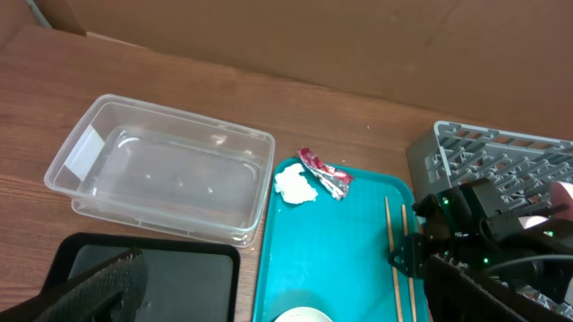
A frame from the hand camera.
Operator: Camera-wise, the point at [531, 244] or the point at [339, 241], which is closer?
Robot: Between the point at [531, 244] and the point at [339, 241], the one more in the foreground is the point at [531, 244].
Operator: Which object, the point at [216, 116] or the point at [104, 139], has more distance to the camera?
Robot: Out of the point at [216, 116] and the point at [104, 139], the one further from the camera is the point at [216, 116].
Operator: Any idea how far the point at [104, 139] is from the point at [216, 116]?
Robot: The distance from the point at [104, 139] to the point at [216, 116] is 22.0 cm.
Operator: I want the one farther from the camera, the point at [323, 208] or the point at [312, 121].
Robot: Between the point at [312, 121] and the point at [323, 208], the one that lies farther from the camera is the point at [312, 121].
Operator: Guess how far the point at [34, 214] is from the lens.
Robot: The point at [34, 214] appears at a camera distance of 47.5 cm.
